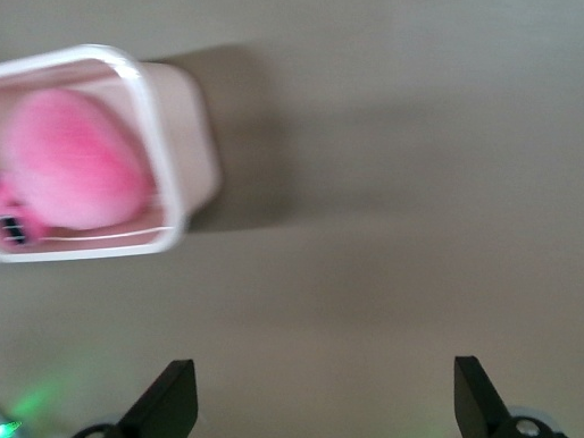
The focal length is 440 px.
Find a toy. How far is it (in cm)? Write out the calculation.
Pixel: (73, 173)
Edge pixels: (44, 89), (77, 229)
Apparent size = sqrt((77 - 44)^2 + (229 - 89)^2) = 144 px
Real size: about 17.4 cm
Depth = focal length * real size / apparent size = 440 * 17.4 / 144 = 53.2 cm
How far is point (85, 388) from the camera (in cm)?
84.6
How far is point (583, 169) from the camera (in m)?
0.516
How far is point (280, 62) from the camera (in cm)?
55.3
